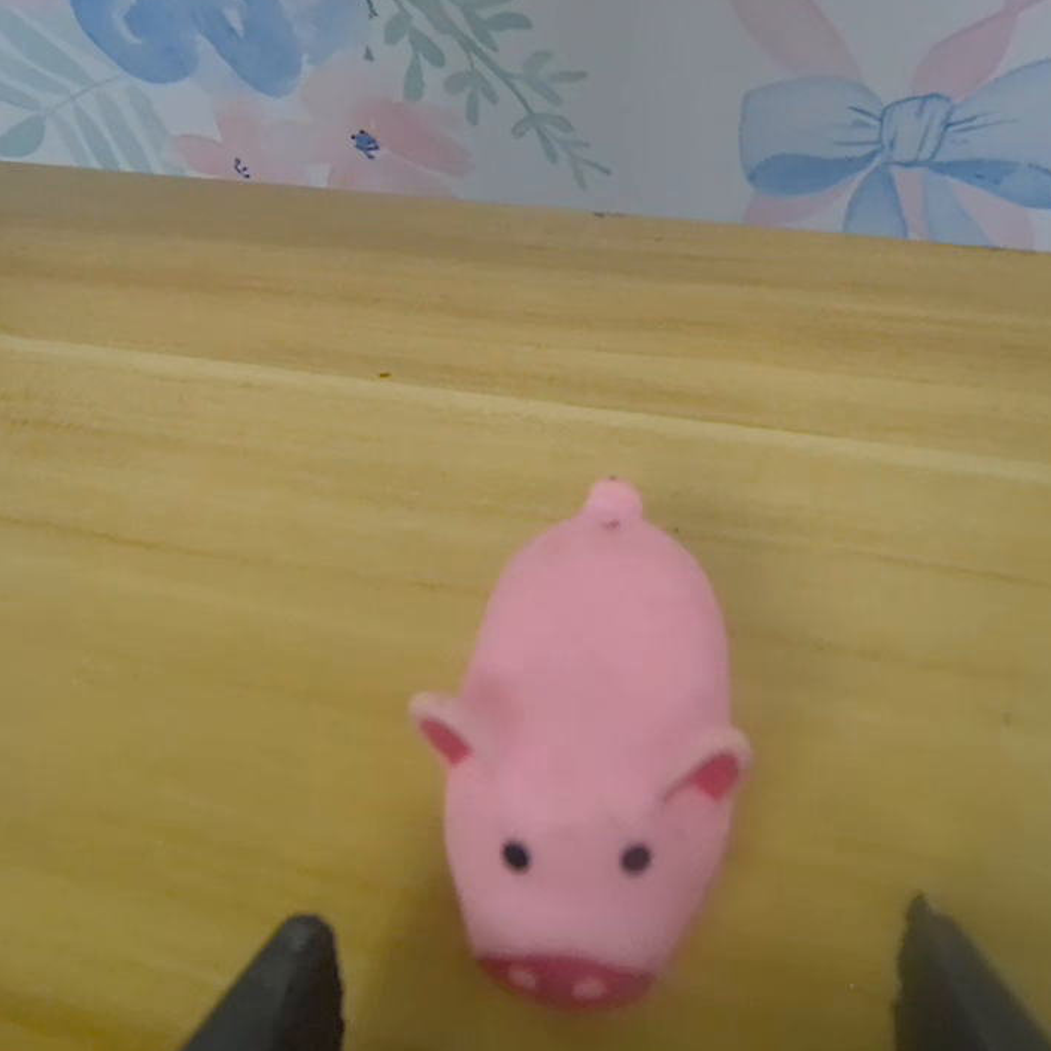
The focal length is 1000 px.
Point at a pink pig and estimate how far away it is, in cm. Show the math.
Position in the image: (595, 756)
Opposite edges: (446, 782), (731, 709)
Apparent size = √((731 − 446)² + (782 − 709)²) = 294 px
True size ≈ 2.9 cm
Depth = focal length × true size ÷ apparent size = 1000 × 2.9 ÷ 294 = 9.9 cm
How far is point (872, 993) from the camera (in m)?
0.10
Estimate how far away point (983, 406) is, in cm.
16.0
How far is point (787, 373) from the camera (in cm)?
16.7
